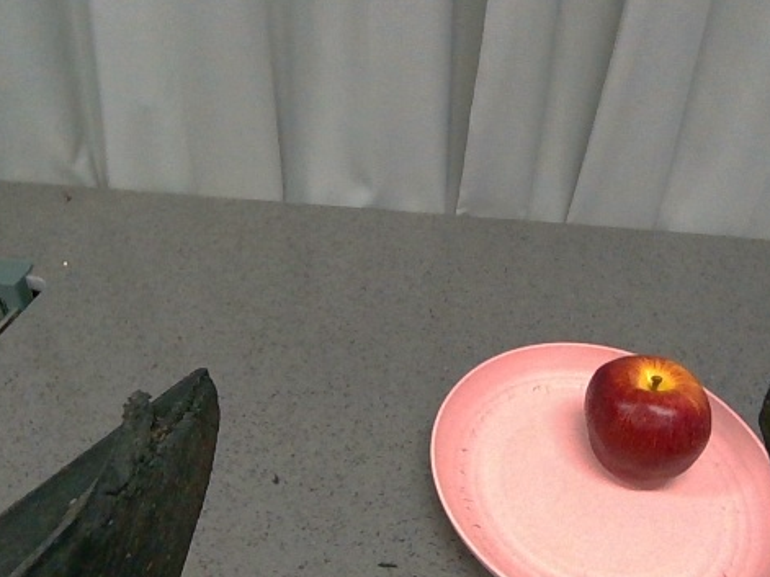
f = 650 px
Is a rightward sweep from the image centre the one that risks meeting the plate at pixel (677, 559)?
Yes.
Would panning the wrist camera slightly right bring the apple nearer the image centre?
Yes.
If a vertical line through the gripper splits the frame and I delete the piece lacking the apple, is it the right or left piece that gets deleted?
Left.
Is the horizontal gap from the plate at pixel (677, 559) to the right edge bigger than half the image width?
No.
